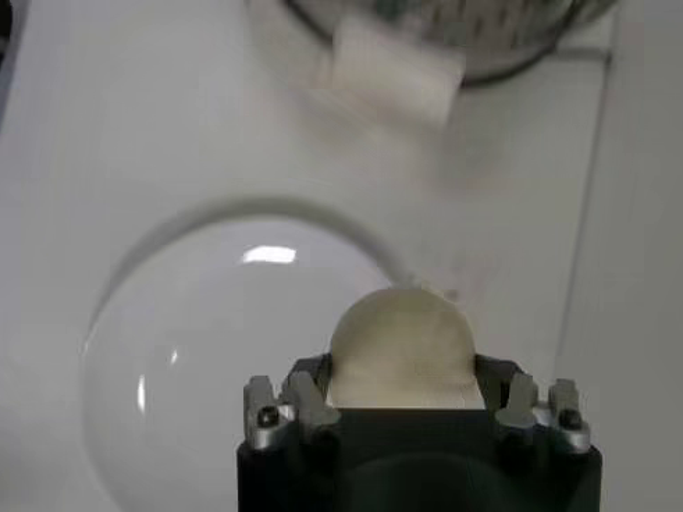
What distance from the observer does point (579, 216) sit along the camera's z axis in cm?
49.6

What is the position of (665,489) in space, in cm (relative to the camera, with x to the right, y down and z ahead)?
(28.9, 20.8, 37.8)

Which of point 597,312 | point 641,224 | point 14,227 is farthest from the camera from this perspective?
point 597,312

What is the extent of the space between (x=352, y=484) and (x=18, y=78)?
44.0cm

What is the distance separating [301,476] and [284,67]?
0.391 m

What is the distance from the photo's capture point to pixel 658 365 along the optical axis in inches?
15.84

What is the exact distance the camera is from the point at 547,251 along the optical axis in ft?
1.611

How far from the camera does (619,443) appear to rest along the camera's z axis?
0.432 meters

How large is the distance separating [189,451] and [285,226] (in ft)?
0.733

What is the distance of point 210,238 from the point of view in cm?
41.7

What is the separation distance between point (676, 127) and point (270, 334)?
0.448m

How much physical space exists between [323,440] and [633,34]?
0.582 m

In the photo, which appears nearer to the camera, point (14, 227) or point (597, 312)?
point (14, 227)

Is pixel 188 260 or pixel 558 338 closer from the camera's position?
pixel 188 260

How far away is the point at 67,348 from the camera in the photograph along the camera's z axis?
16.24 inches

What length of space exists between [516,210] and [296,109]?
0.254m

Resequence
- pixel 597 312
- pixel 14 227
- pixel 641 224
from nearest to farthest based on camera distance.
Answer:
pixel 14 227 < pixel 641 224 < pixel 597 312

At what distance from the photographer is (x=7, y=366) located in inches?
15.95

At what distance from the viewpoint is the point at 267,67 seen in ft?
1.425

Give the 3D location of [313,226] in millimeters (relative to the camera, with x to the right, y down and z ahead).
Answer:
(-25, -28, 435)

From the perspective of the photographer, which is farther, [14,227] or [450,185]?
[450,185]

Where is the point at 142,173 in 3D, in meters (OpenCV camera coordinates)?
(-0.175, -0.073, 0.419)

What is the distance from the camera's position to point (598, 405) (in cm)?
46.6
